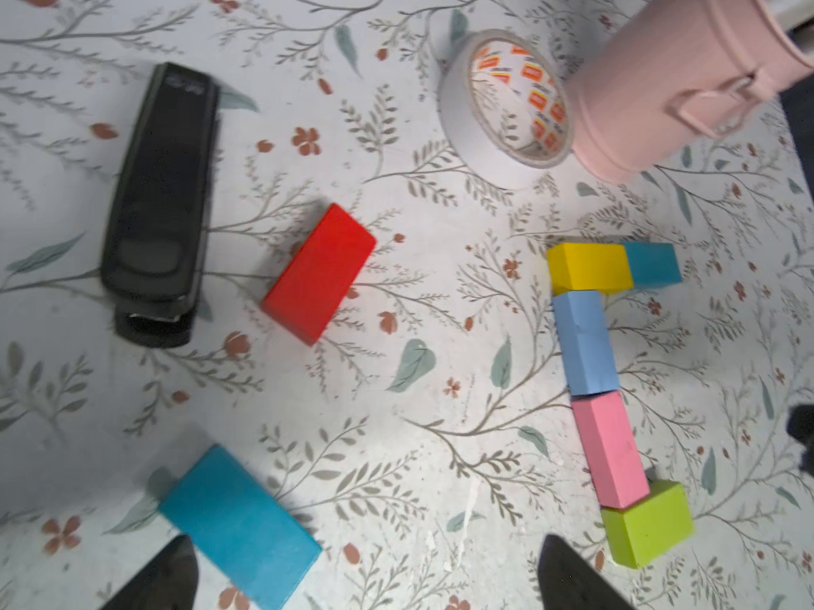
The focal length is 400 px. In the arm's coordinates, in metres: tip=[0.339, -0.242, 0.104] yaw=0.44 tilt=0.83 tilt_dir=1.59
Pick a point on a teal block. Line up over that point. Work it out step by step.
Teal block: at (246, 534)
Spot straight below the gripper: (292, 512)
Gap right in the image ≈ -0.017 m
Gap up in the image ≈ -0.006 m
Image right, in the arm's axes = (cos(yaw), sin(yaw)) = (cos(0.44), sin(0.44)) = (0.905, 0.426)
Image up, in the arm's axes = (-sin(yaw), cos(yaw)) = (-0.426, 0.905)
Move = gap right · image right + gap up · image up = -0.017 · (0.905, 0.426) + (-0.006) · (-0.426, 0.905) = (-0.013, -0.013) m
Target = tip + move = (0.339, -0.242) + (-0.013, -0.013) = (0.326, -0.255) m
Distance to move = √((-0.013)² + (-0.013)²) = 0.018 m
Lined up already (within 0.02 m)? 0.018 < 0.02, so yes
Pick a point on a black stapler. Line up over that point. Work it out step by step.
Black stapler: at (160, 209)
Spot straight below the gripper: (292, 512)
Gap right in the image ≈ -0.057 m
Gap up in the image ≈ 0.095 m
Image right, in the arm's axes = (cos(yaw), sin(yaw)) = (cos(0.44), sin(0.44)) = (0.905, 0.426)
Image up, in the arm's axes = (-sin(yaw), cos(yaw)) = (-0.426, 0.905)
Move = gap right · image right + gap up · image up = -0.057 · (0.905, 0.426) + 0.095 · (-0.426, 0.905) = (-0.092, 0.062) m
Target = tip + move = (0.339, -0.242) + (-0.092, 0.062) = (0.247, -0.180) m
Distance to move = √((-0.092)² + 0.062²) = 0.111 m
Lined up already (within 0.02 m)? 0.111 ≥ 0.02, so no
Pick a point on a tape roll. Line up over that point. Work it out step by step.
Tape roll: at (502, 101)
Spot straight below the gripper: (292, 512)
Gap right in the image ≈ 0.142 m
Gap up in the image ≈ 0.245 m
Image right, in the arm's axes = (cos(yaw), sin(yaw)) = (cos(0.44), sin(0.44)) = (0.905, 0.426)
Image up, in the arm's axes = (-sin(yaw), cos(yaw)) = (-0.426, 0.905)
Move = gap right · image right + gap up · image up = 0.142 · (0.905, 0.426) + 0.245 · (-0.426, 0.905) = (0.024, 0.282) m
Target = tip + move = (0.339, -0.242) + (0.024, 0.282) = (0.363, 0.040) m
Distance to move = √(0.024² + 0.282²) = 0.283 m
Lined up already (within 0.02 m)? 0.283 ≥ 0.02, so no
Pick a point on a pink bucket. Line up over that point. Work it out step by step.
Pink bucket: at (703, 56)
Spot straight below the gripper: (292, 512)
Gap right in the image ≈ 0.205 m
Gap up in the image ≈ 0.222 m
Image right, in the arm's axes = (cos(yaw), sin(yaw)) = (cos(0.44), sin(0.44)) = (0.905, 0.426)
Image up, in the arm's axes = (-sin(yaw), cos(yaw)) = (-0.426, 0.905)
Move = gap right · image right + gap up · image up = 0.205 · (0.905, 0.426) + 0.222 · (-0.426, 0.905) = (0.091, 0.288) m
Target = tip + move = (0.339, -0.242) + (0.091, 0.288) = (0.430, 0.046) m
Distance to move = √(0.091² + 0.288²) = 0.302 m
Lined up already (within 0.02 m)? 0.302 ≥ 0.02, so no
